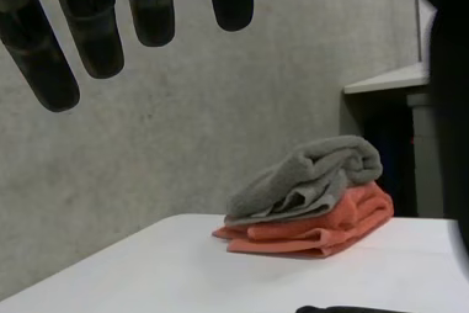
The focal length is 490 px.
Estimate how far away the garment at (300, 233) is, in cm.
75.0
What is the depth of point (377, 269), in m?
0.59
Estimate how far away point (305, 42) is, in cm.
150.7
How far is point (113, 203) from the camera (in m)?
0.90
